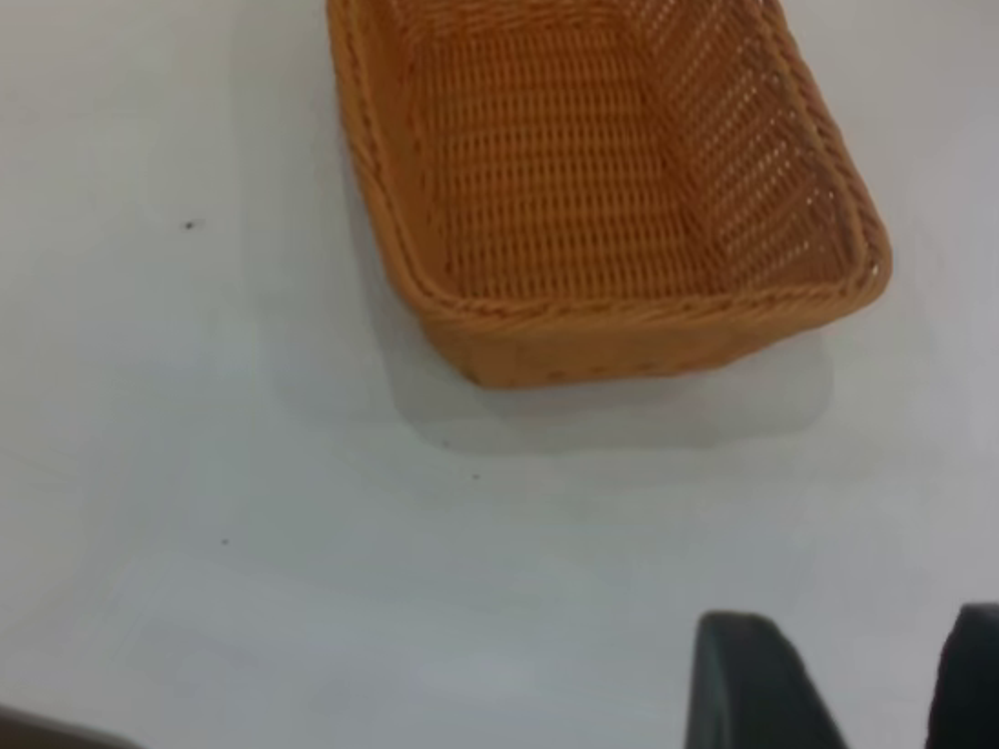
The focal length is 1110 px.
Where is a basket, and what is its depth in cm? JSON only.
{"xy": [624, 308], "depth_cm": 40.1}
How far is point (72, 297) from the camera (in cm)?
50.9
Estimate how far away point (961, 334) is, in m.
0.519
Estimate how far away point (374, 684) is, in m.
0.422
